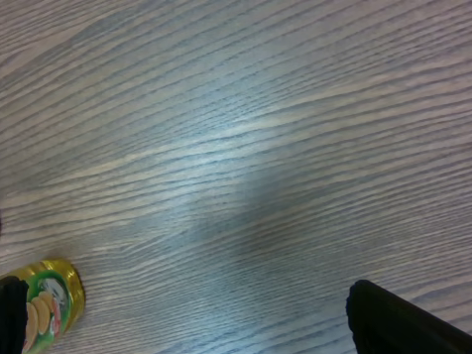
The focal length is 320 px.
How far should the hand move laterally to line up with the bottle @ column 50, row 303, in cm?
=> left: 10.8
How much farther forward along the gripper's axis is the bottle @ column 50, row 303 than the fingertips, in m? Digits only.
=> 0.104
